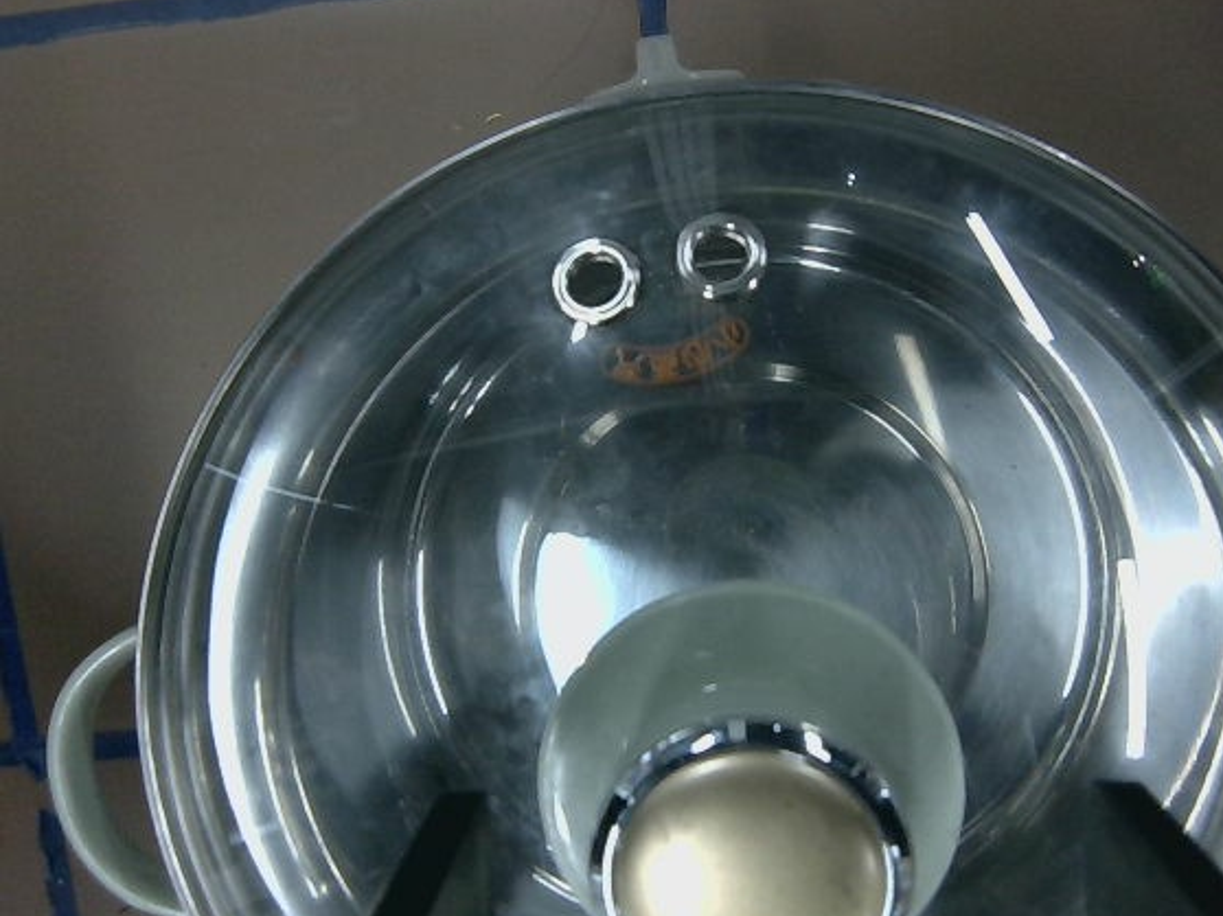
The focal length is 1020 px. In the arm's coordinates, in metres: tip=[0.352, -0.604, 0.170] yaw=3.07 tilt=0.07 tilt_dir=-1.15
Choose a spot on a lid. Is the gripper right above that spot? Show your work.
Lid: pixel (840, 345)
Going straight down, the gripper lands at: (780, 811)
Error right in the picture ~ 0.021 m
Error up in the picture ~ 0.079 m
Picture right, in the arm's axes = (cos(yaw), sin(yaw)) = (cos(3.07), sin(3.07)) = (-0.997, 0.072)
Picture up, in the arm's axes = (-sin(yaw), cos(yaw)) = (-0.072, -0.997)
Move = error right * picture right + error up * picture up = 0.021 * (-0.997, 0.072) + 0.079 * (-0.072, -0.997) = (-0.027, -0.077) m
New position = tip + move = (0.352, -0.604) + (-0.027, -0.077) = (0.325, -0.681) m
Length of the move = sqrt((-0.027)**2 + (-0.077)**2) = 0.082 m
Lined up (within 0.02 m)? 0.082 >= 0.02, so no
